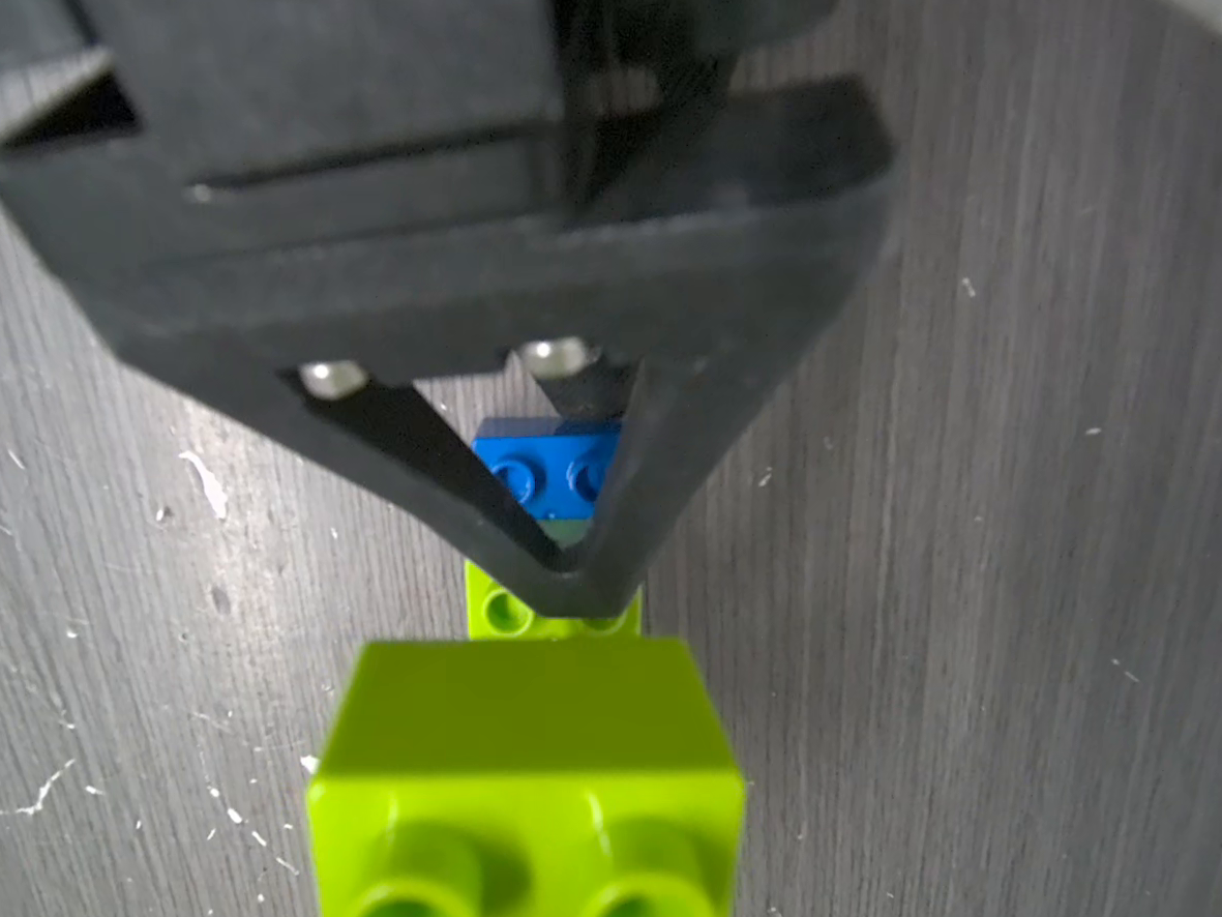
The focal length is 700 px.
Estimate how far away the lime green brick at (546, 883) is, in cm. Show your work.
Real size ≈ 3.5 cm
Opposite edges: (319, 883), (733, 883)
Apparent size = 733 - 319 = 414 px
Depth = focal length · real size / apparent size = 700 · 3.5 / 414 = 5.9 cm
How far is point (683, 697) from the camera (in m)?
0.067
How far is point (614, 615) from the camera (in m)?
0.113
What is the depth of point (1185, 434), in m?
0.149
